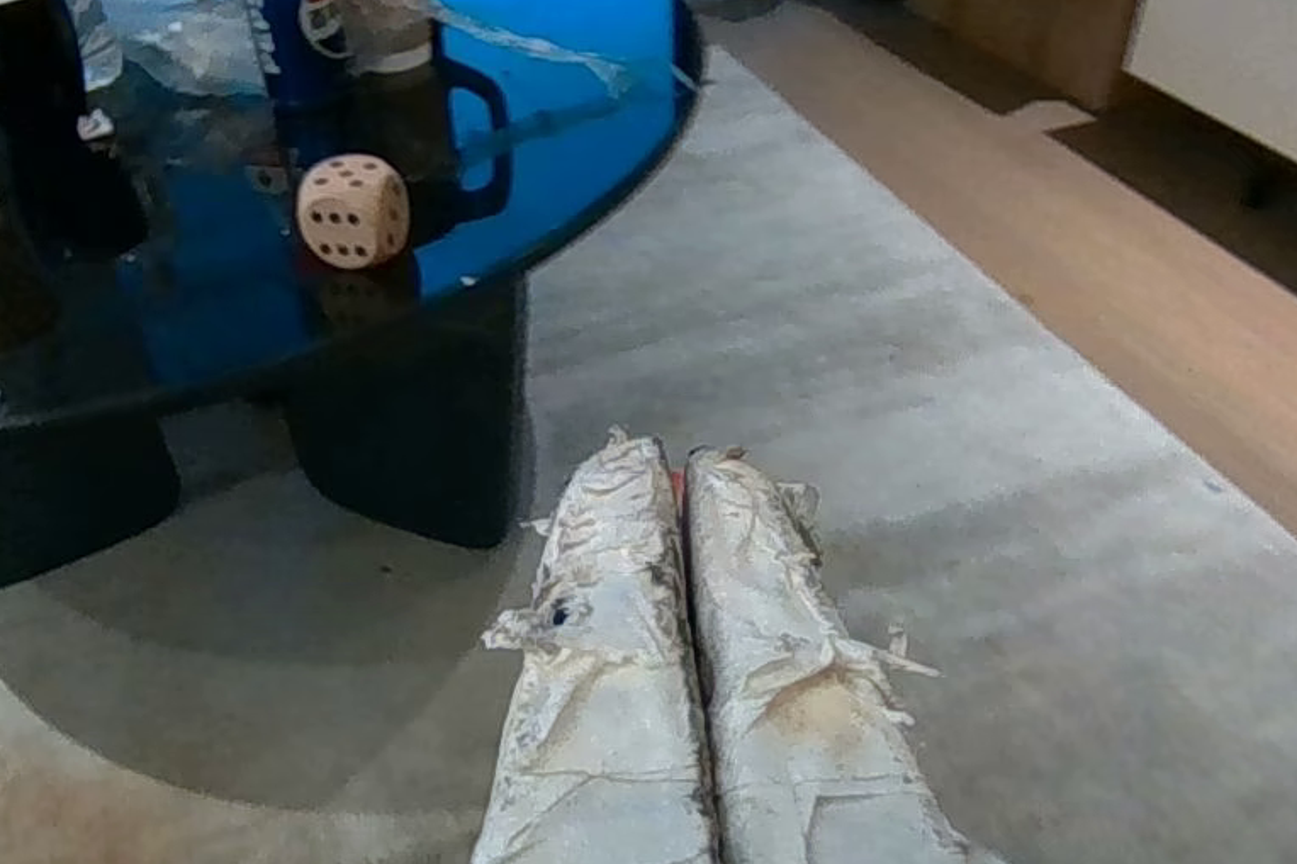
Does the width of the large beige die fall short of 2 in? no
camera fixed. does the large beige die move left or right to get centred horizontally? right
